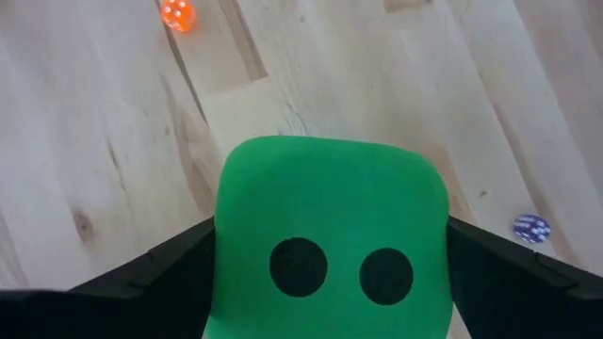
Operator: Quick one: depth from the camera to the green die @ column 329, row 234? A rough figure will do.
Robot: 9 cm
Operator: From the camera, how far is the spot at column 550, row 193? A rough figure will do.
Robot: 20 cm
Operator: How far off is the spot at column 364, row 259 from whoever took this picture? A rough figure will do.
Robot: 9 cm
